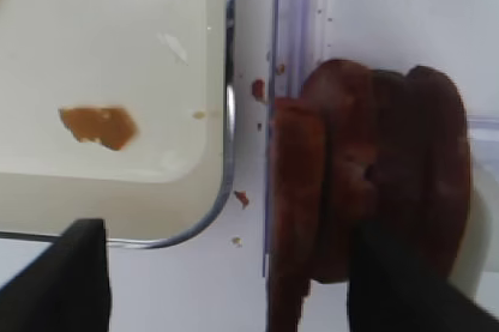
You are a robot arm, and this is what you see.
end effector lateral offset to the tray at (84,183) (inches; positive means right) = -2
TCP to the small orange-brown crumb at (97,125) along tool axis (inches) = 3
the meat patties at (367,187) depth (inches) = 5
fingertip approach offset of the tray at (84,183) (inches) = 3
the small orange-brown crumb at (97,125) horizontal side vs hand = left
